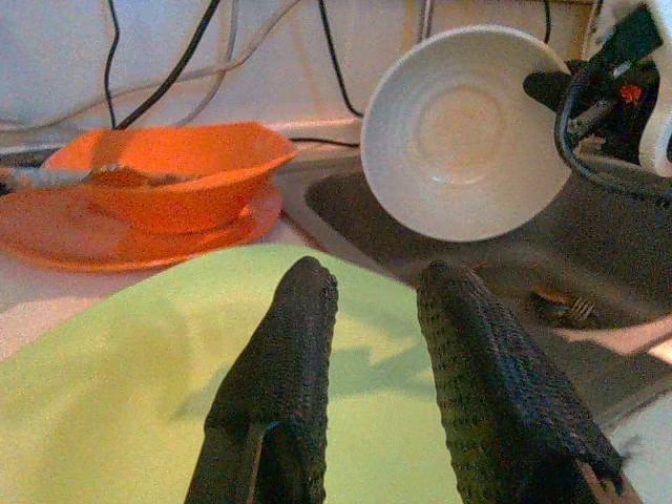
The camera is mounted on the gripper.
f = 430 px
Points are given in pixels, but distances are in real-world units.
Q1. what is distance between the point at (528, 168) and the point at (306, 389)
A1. Around 38.1 centimeters, point to point.

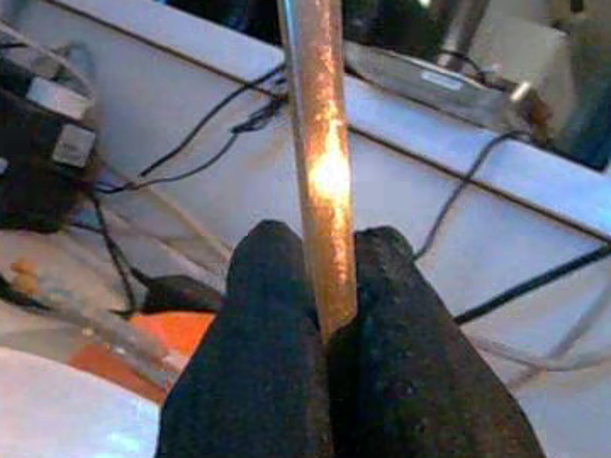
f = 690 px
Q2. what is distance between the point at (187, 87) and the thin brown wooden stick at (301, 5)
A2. Around 58.2 centimeters, point to point.

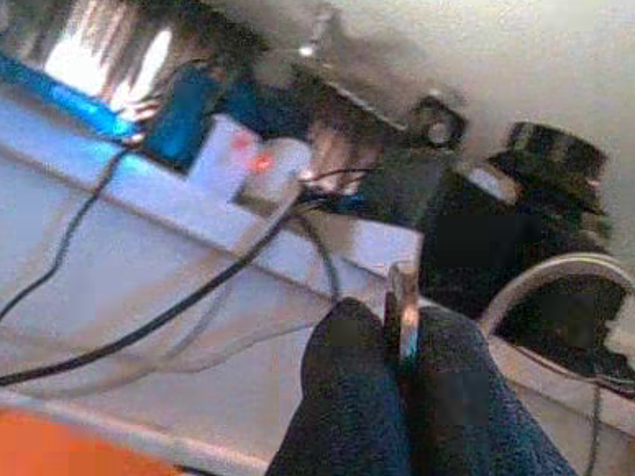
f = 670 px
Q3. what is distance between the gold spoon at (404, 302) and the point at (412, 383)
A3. Around 1.2 centimeters, point to point.

